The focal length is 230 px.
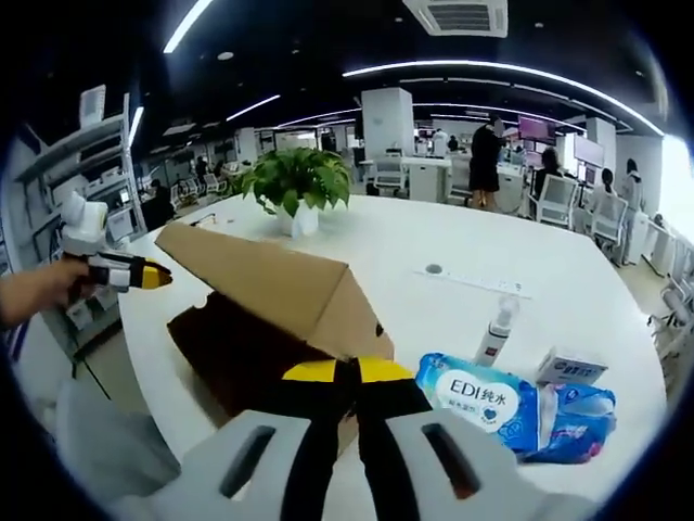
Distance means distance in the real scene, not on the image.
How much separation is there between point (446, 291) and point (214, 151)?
680.3 centimetres

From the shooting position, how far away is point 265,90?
12.692 ft

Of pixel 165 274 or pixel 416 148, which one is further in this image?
pixel 416 148

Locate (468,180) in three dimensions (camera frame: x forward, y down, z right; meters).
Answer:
(2.456, -0.949, 1.518)

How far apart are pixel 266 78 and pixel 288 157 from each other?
14.708 ft

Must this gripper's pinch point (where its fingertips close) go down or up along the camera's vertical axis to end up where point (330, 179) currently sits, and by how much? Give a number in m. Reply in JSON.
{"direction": "up", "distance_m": 0.277}

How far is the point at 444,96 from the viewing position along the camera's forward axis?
15.095ft

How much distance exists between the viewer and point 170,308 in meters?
0.427

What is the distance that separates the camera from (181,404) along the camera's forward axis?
0.219 m

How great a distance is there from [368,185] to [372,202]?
2717 mm

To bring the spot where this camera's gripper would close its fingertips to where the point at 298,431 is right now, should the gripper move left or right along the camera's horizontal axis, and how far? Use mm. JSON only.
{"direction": "left", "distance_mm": 25}

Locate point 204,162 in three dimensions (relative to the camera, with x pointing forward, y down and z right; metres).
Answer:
(4.996, -2.595, -3.933)

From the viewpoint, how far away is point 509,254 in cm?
53.2

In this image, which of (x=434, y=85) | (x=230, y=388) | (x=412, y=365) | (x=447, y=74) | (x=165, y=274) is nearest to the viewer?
(x=230, y=388)

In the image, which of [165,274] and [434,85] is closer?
[165,274]

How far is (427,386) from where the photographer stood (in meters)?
0.217

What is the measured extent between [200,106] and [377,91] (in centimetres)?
426.5

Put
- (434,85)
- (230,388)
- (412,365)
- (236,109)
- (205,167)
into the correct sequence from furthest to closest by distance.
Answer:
(205,167) > (236,109) > (434,85) > (412,365) > (230,388)

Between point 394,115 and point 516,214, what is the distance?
3.766 meters

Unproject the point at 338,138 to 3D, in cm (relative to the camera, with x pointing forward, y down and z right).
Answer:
(557.8, -318.8, -23.2)

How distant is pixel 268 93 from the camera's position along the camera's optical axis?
4089 mm

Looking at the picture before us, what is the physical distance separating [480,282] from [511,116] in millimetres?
6530

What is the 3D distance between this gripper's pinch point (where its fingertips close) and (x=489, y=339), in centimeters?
19.7

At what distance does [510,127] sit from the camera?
414.8cm

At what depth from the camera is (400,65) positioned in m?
3.010

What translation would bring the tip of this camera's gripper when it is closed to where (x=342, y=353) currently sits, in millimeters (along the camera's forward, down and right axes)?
(-26, -9, -14)

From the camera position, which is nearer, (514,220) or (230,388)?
(230,388)
